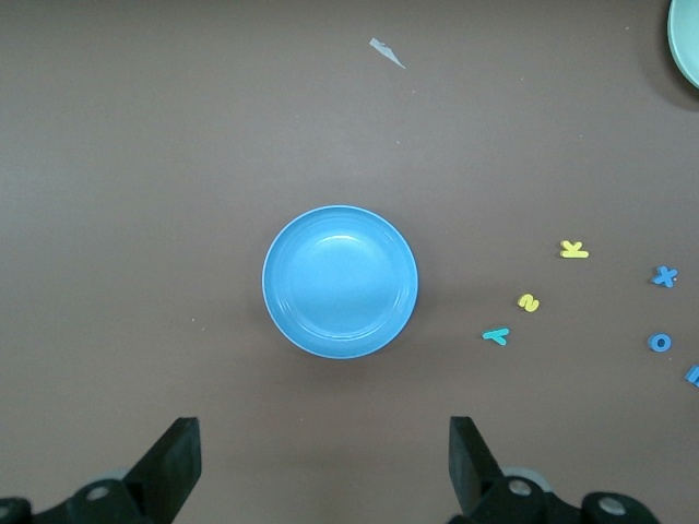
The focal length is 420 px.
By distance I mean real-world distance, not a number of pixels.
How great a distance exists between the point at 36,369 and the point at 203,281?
0.904 feet

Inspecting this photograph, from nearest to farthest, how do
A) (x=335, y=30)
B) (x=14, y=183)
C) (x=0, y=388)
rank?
(x=335, y=30), (x=14, y=183), (x=0, y=388)

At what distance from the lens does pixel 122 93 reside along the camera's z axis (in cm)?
53.9

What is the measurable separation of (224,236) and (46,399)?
35.1 centimetres

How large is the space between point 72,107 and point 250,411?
0.466 metres

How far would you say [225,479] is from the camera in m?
0.603

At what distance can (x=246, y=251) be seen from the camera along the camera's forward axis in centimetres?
56.1

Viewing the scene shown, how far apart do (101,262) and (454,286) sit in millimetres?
476

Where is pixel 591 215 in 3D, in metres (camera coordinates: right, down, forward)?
(0.309, -0.066, 0.544)

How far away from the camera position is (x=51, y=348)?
0.585 metres

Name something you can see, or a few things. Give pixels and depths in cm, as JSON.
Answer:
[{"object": "pale scrap", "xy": [386, 51], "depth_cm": 52.5}, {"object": "blue plate", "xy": [339, 283], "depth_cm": 55.6}, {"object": "brown table", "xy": [130, 163], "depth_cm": 55.0}]

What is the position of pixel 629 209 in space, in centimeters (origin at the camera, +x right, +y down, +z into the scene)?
(35.7, -7.5, 54.2)

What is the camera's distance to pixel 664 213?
0.542 m

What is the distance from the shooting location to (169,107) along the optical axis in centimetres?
54.0

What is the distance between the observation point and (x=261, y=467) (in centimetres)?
60.0

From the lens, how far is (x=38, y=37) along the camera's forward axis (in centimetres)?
53.3

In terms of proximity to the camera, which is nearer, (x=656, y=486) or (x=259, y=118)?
(x=259, y=118)

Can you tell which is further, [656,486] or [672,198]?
[656,486]
